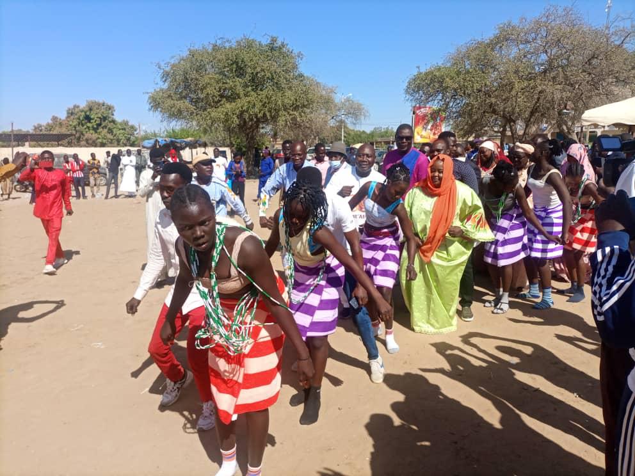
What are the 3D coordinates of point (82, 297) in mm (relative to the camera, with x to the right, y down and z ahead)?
(-3184, 804, 6223)

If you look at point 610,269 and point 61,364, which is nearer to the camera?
point 610,269

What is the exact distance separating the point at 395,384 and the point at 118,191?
19404 millimetres

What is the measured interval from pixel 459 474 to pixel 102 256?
771 centimetres

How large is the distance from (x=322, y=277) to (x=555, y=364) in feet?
8.25

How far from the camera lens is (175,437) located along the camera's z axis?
324cm

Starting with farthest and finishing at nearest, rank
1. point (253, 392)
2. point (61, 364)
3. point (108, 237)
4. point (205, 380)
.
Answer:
point (108, 237), point (61, 364), point (205, 380), point (253, 392)

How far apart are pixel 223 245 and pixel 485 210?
4.24m

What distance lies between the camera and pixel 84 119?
53500mm

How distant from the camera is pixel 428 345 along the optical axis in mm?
4684

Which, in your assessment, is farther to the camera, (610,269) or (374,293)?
(374,293)

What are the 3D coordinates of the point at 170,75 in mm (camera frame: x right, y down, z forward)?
(-9063, -10050, 28281)

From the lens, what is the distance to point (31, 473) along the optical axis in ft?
9.52

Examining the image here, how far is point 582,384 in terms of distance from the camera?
3891 millimetres

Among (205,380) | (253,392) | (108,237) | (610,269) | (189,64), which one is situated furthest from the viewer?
(189,64)

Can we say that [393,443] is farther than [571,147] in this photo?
No

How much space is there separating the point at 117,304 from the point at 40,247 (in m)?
4.75

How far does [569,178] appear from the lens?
5949 mm

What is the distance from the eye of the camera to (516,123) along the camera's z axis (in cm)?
2284

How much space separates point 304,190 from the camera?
9.98 feet

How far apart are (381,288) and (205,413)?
6.43ft

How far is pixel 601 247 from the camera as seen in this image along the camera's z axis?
1.97 meters

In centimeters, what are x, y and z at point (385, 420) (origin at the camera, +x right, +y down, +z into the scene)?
(51, 136, 340)
